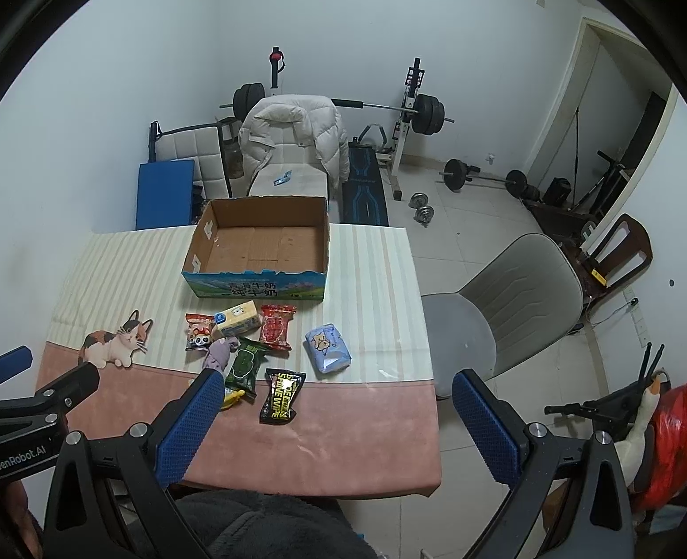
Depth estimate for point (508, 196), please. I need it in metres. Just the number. 2.347
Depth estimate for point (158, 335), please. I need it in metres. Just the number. 0.559
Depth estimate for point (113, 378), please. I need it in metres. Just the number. 0.472
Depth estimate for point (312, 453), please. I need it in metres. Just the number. 0.457
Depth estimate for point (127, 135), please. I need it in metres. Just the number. 0.794
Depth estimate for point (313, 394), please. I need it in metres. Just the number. 0.529
